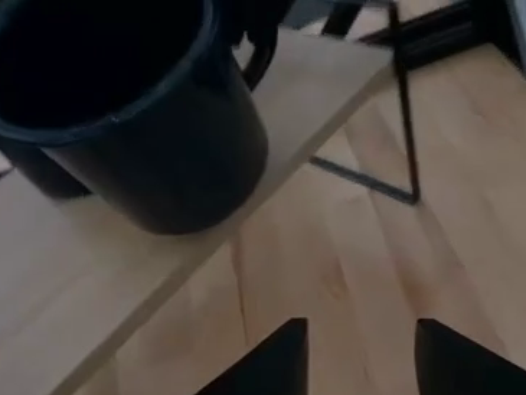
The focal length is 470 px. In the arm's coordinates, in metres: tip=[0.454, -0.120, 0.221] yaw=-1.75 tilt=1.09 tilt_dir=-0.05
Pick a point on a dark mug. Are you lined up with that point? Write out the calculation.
Dark mug: pixel (104, 81)
Going straight down, the gripper lands: below the picture
Error right in the picture ≈ -0.116 m
Error up in the picture ≈ 0.153 m
Picture right, in the arm's axes = (cos(yaw), sin(yaw)) = (cos(-1.75), sin(-1.75)) = (-0.178, -0.984)
Picture up, in the arm's axes = (-sin(yaw), cos(yaw)) = (0.984, -0.178)
Move = error right * picture right + error up * picture up = -0.116 * (-0.178, -0.984) + 0.153 * (0.984, -0.178) = (0.171, 0.087) m
Target = tip + move = (0.454, -0.120) + (0.171, 0.087) = (0.625, -0.033) m
Length of the move = sqrt(0.171^2 + 0.087^2) = 0.192 m
Lined up (within 0.02 m)? 0.192 >= 0.02, so no
